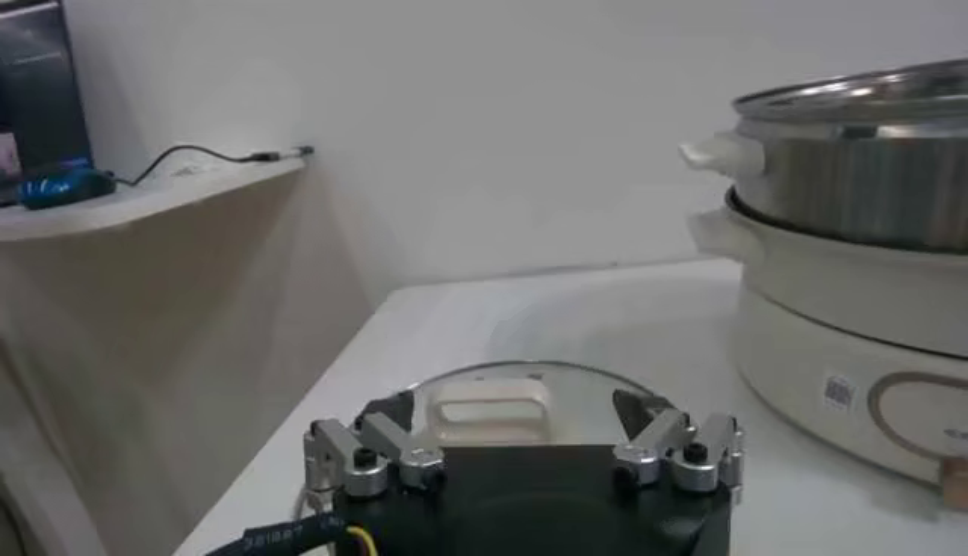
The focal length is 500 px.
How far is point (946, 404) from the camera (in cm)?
25.9
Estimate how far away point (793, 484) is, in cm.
30.7
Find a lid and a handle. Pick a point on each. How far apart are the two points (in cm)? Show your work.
Lid: pixel (502, 402), depth ≈ 33.3 cm
Handle: pixel (486, 428), depth ≈ 33.3 cm
Difference in the image plane ≈ 2.1 cm
Depth difference = 33.3 - 33.3 = 0.0 cm
Straight-line distance = √(difference in the image plane² + depth difference²) = √(2.1² + 0.0²) = 2.1 cm
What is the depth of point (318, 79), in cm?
67.9
